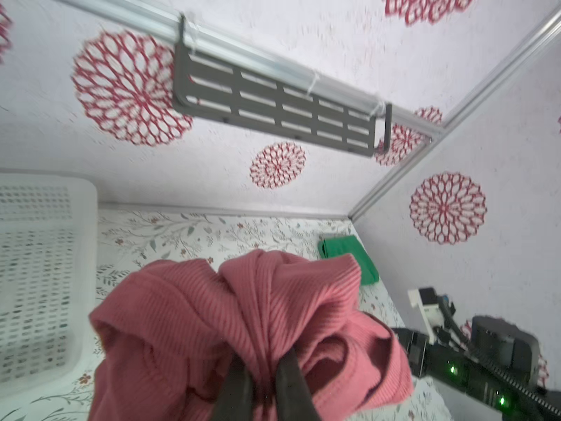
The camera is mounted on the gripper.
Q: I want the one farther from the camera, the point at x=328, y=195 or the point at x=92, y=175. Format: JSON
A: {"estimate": "point at x=328, y=195"}
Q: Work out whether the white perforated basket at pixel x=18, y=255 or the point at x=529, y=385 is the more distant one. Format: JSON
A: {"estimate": "white perforated basket at pixel x=18, y=255"}
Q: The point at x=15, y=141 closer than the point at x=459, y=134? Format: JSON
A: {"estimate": true}
